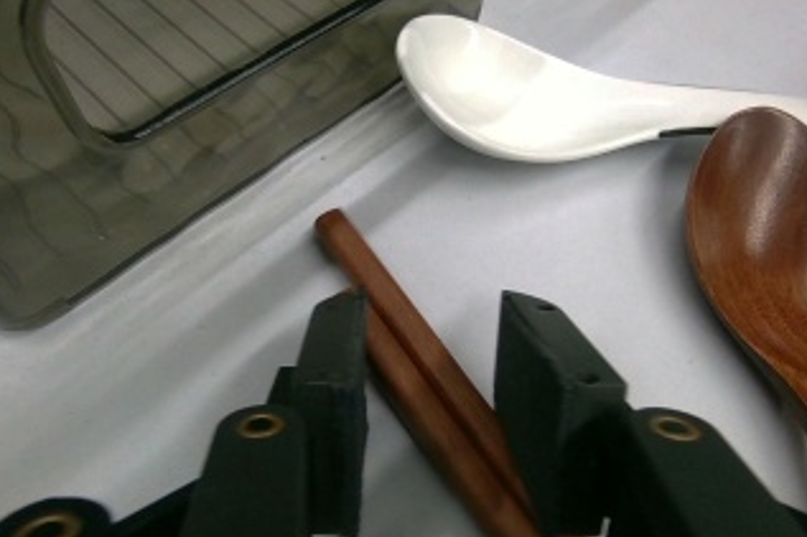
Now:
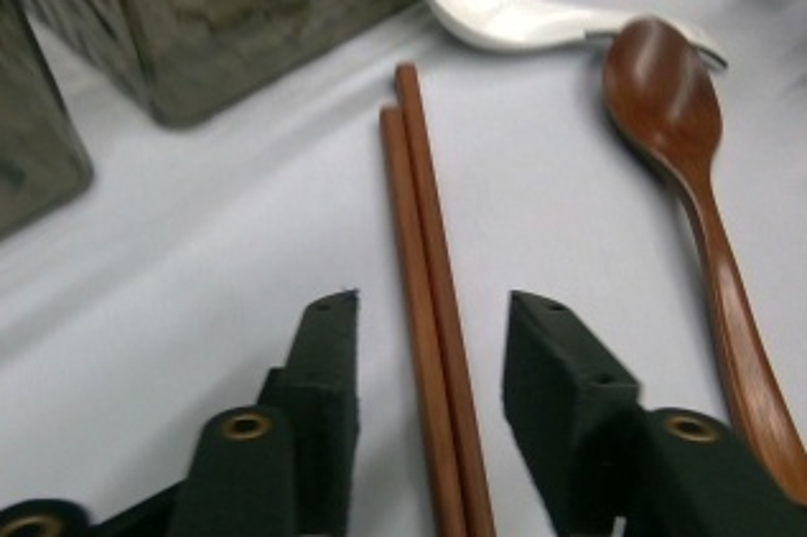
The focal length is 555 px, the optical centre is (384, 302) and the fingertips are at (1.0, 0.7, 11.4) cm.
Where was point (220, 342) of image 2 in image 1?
out of view
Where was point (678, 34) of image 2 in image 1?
[804, 131]
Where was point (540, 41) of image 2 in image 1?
[589, 147]
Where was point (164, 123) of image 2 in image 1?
out of view
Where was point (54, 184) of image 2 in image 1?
out of view
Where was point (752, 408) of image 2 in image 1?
out of view
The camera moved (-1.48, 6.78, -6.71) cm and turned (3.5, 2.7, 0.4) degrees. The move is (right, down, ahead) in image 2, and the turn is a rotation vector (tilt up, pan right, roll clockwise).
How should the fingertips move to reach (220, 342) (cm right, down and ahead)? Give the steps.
Same point in image 1: out of view, so can't triangulate
Estimated depth ≈ 14.2 cm
Right of the camera = (x - centre x) · depth / focal length = (220 - 384) · 14.2 / 555 = -4.2 cm
Down from the camera = (y - centre y) · depth / focal length = (342 - 302) · 14.2 / 555 = 1.0 cm
Offset = (right, down, depth) - fingertips = (-4.2, 1.0, 14.2) - (1.0, 0.7, 11.4) = (-5.2, 0.3, 2.8) cm
Between the fingers? no
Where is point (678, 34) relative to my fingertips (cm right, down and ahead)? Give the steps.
Same point in image 1: (804, 131)
Lens distortion: small
With the camera's turn undone = (804, 131) rotated by (-3.5, -2.7, -0.4) degrees = (757, 170)
Parallax in y = 170 - 34 = 136 px
Pixels from centre = 170 - 302 = -132 px
Depth = (focal length · move down - pixels from centre · move ahead) / parallax = (555 · 6.78 - (-132) · (-6.71)) / 136 = (3762.9 - 885.72) / 136 = 2877.18 / 136 = 21.2 cm
Right of the camera ≈ 11.4 cm
Down from the camera ≈ -10.3 cm
Offset = (right, down, depth) - fingertips = (11.4, -10.3, 21.2) - (1.0, 0.7, 11.4) = (10.4, -11.0, 9.8) cm
Between the fingers? no
